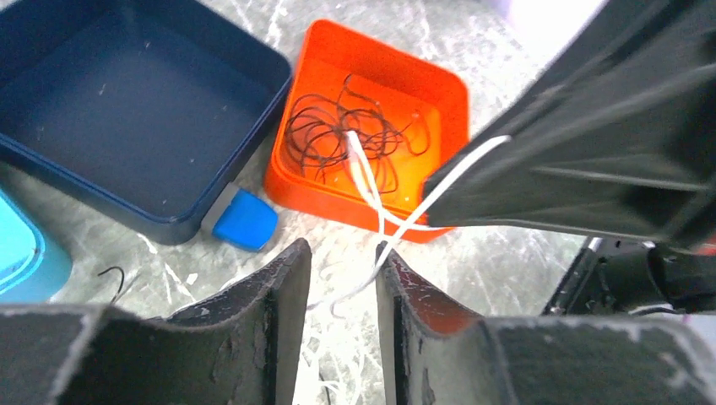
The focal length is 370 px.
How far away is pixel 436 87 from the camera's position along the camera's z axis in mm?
421

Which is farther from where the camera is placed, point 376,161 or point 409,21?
point 409,21

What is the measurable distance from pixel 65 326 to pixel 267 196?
304 millimetres

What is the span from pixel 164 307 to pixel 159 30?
262mm

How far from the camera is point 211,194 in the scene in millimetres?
271

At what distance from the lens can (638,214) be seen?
12.1cm

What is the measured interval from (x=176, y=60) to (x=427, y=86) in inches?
10.45

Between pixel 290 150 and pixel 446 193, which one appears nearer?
pixel 446 193

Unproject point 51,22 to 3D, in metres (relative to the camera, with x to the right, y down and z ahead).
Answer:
(-0.244, -0.145, 0.287)

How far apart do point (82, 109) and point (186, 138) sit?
0.082 m

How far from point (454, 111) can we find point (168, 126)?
295 mm

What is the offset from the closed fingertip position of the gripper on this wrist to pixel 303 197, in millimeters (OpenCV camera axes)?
(-39, -24, 160)

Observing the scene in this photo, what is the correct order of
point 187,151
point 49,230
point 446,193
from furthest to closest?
point 187,151 > point 49,230 > point 446,193

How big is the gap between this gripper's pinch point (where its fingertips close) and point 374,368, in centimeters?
20.4

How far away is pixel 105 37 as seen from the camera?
12.87 inches

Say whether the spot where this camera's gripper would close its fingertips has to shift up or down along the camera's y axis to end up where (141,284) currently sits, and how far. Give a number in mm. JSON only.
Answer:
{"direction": "down", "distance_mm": 42}

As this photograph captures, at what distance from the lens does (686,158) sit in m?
0.105

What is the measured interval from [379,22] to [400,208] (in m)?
0.284

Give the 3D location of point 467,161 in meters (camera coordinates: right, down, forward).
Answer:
(0.034, -0.013, 0.113)

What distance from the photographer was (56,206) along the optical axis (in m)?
0.268

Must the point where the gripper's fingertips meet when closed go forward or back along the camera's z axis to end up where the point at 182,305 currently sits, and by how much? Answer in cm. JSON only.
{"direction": "forward", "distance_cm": 12.6}

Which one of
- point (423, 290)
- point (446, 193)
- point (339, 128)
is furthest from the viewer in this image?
point (339, 128)

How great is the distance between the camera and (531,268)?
41.7 centimetres

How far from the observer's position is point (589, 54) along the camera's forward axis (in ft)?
0.334

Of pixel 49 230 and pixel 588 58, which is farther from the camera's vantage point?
pixel 49 230

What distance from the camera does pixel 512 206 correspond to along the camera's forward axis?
0.397 feet

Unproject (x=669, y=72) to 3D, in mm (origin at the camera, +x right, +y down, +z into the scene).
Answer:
(75, -32, 86)
